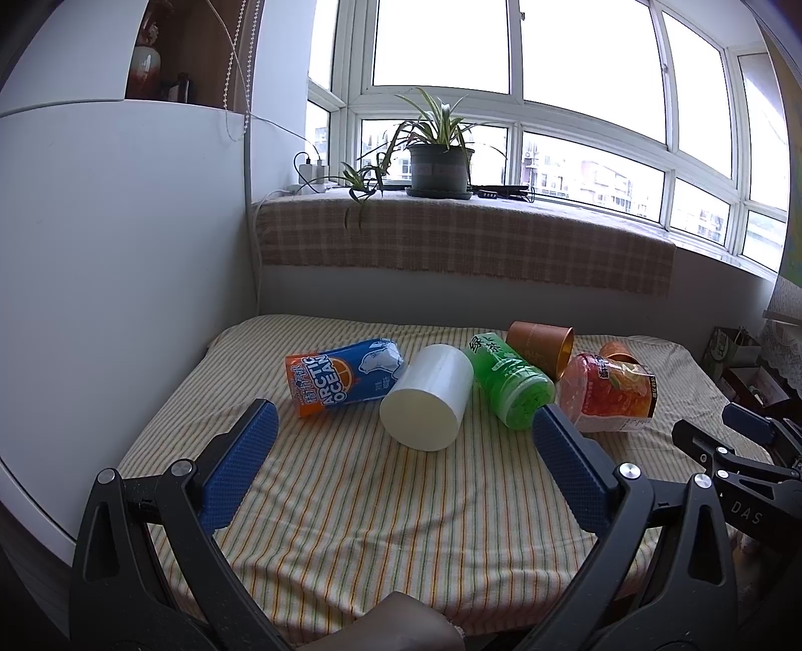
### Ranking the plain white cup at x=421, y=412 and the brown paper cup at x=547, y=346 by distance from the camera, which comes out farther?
The brown paper cup is more distant.

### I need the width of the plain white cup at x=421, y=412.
Just about 2.5 inches.

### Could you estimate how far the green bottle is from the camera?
It's 10.7 inches away.

